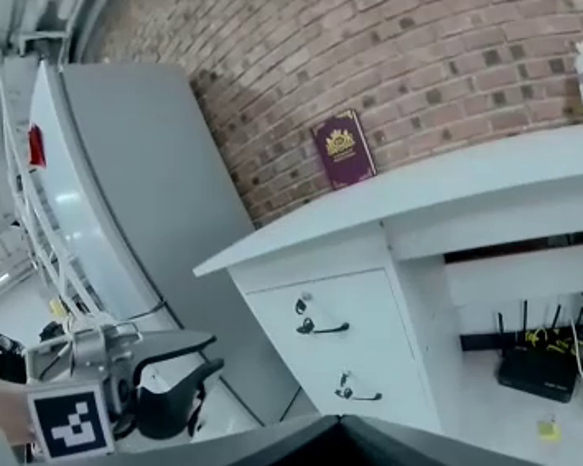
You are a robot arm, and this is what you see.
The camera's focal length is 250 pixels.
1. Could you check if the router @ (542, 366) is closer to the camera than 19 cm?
No
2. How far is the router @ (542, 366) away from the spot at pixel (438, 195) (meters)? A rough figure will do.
0.82 m
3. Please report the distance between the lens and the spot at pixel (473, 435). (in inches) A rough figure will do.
17 in
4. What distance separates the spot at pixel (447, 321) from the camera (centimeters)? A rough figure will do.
53 cm
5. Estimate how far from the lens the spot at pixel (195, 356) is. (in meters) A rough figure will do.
0.71 m
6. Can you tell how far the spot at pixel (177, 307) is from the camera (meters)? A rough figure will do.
0.72 m
